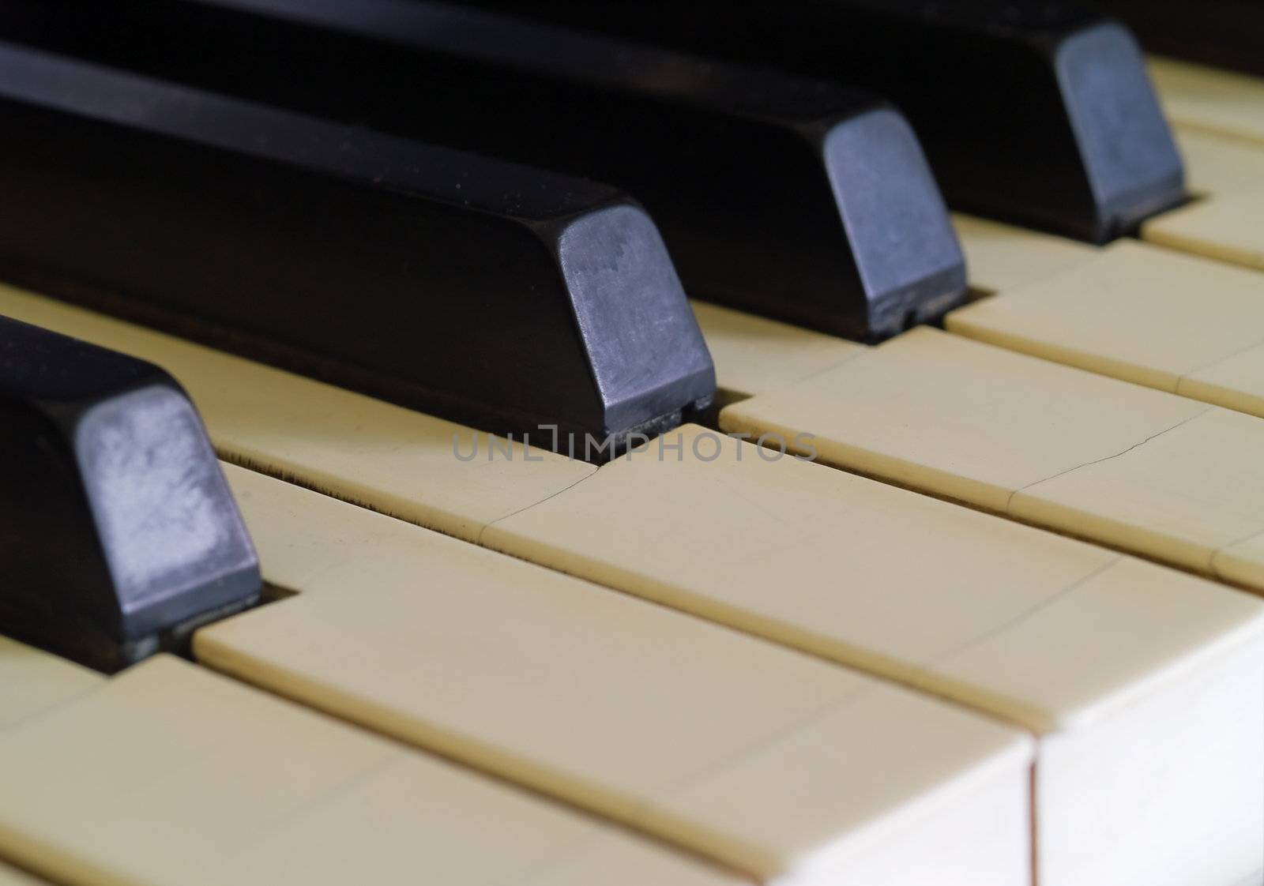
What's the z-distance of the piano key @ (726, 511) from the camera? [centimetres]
about 16.6 cm
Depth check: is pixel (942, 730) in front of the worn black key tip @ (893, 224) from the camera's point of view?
yes
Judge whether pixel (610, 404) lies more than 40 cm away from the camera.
no
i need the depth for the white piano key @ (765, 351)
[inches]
about 7.3 in
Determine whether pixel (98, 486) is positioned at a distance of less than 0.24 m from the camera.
yes
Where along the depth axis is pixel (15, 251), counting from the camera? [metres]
about 0.197 m
